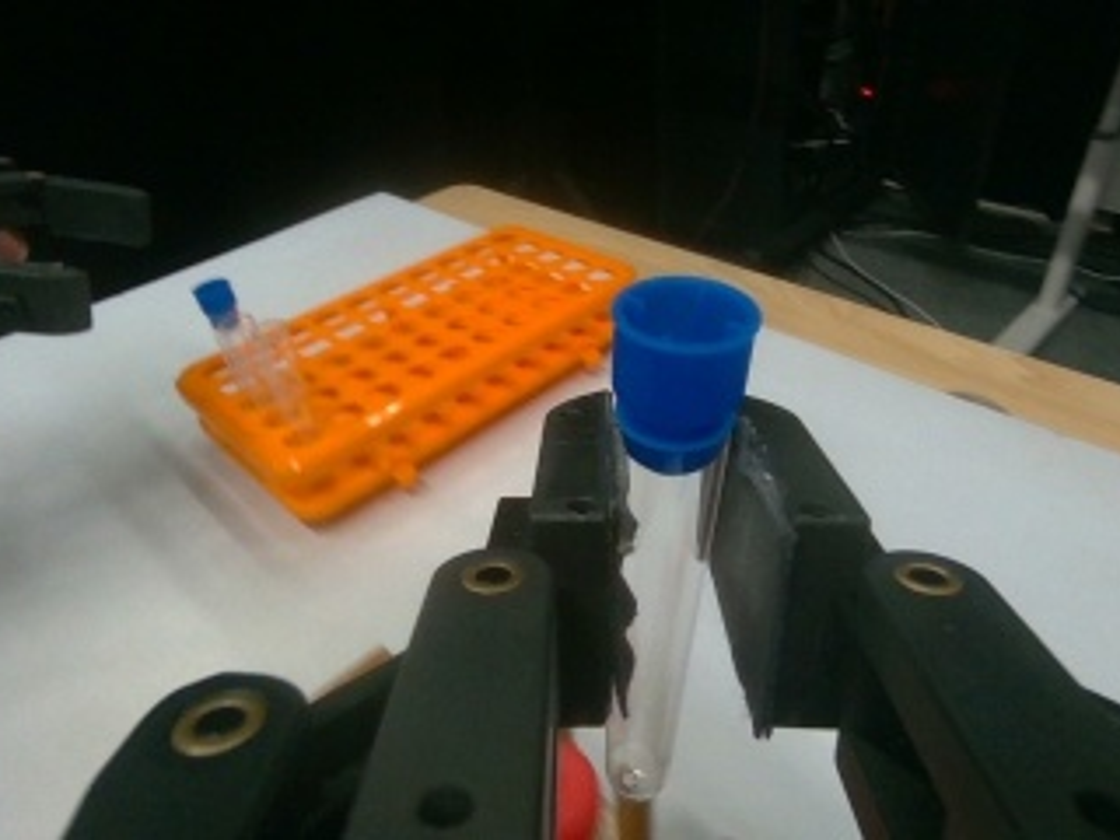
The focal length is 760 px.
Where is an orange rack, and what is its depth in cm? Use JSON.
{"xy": [439, 344], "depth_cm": 40.5}
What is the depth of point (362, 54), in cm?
137.2
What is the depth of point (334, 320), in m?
0.444
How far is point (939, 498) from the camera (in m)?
0.358
